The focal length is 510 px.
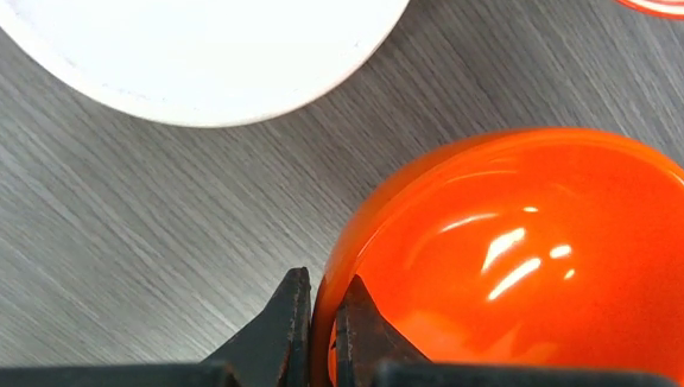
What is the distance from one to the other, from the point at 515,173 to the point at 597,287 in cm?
4.8

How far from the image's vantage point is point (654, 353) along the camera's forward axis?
0.484 feet

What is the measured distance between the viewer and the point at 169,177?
7.63 inches

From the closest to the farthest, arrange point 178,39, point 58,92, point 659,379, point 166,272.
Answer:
1. point 659,379
2. point 178,39
3. point 58,92
4. point 166,272

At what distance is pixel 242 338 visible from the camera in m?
0.09

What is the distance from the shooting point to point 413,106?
0.664 ft

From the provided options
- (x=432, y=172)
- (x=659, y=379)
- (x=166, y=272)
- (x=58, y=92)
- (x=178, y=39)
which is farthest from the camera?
(x=166, y=272)

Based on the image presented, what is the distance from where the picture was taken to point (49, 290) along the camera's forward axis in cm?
19.8

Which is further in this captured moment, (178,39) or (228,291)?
(228,291)

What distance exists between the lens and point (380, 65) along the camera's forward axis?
7.71 inches

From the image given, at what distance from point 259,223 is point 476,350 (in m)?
0.10

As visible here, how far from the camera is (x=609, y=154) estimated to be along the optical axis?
12.5 cm

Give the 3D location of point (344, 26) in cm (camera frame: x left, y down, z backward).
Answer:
(-0.1, -4.4, -13.7)

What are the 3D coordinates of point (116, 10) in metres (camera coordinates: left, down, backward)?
(0.058, -0.047, -0.133)

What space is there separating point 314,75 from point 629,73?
147 mm

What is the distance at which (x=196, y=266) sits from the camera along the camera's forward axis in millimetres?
205

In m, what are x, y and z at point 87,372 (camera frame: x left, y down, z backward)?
(0.017, 0.012, -0.033)

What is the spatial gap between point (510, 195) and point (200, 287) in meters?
0.13

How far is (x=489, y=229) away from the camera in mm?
156

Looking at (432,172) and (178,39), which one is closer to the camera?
(432,172)

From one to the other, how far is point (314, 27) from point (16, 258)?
5.79 inches

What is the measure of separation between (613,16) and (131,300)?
0.730 ft

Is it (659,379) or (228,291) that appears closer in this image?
(659,379)
